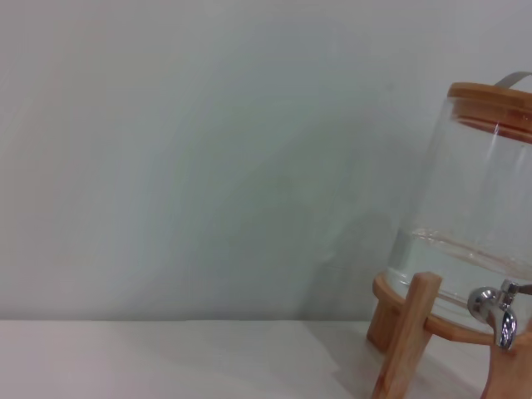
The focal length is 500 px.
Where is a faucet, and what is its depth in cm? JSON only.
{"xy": [488, 302], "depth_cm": 44.6}
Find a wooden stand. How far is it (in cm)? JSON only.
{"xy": [403, 326], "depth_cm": 45.9}
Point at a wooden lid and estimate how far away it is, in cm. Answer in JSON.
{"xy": [495, 110], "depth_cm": 46.0}
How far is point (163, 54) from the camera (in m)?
0.452
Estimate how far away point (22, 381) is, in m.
0.386
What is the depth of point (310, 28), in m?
0.512
